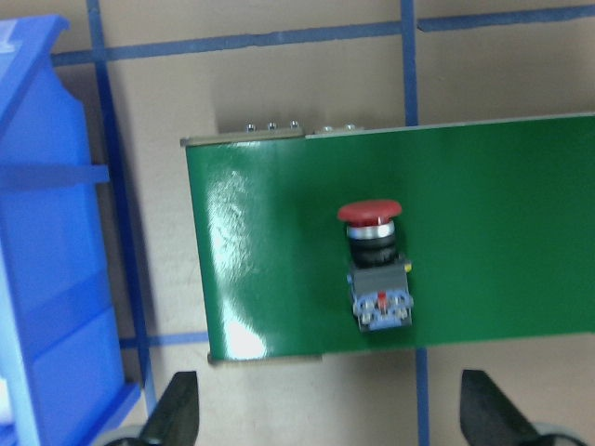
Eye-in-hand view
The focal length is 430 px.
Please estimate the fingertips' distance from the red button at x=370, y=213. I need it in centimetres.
13.1 cm.
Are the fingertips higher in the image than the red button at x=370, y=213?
No.
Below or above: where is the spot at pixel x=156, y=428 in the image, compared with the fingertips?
Below.
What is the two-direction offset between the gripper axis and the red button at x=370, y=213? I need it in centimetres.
Right 3.1 cm / up 5.2 cm.
